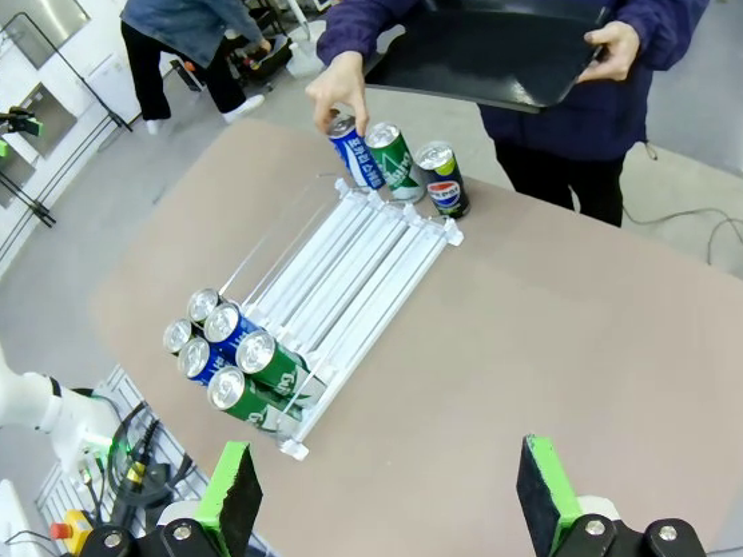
If you guide a person sharing the camera's view toward the blue can at 201,358 by clock directions, with 12 straight ahead, is it closer to 9 o'clock or 3 o'clock?
9 o'clock
Would the Pepsi can at 438,170 have to shift left in the image to move horizontally toward the blue can at 201,358?
yes
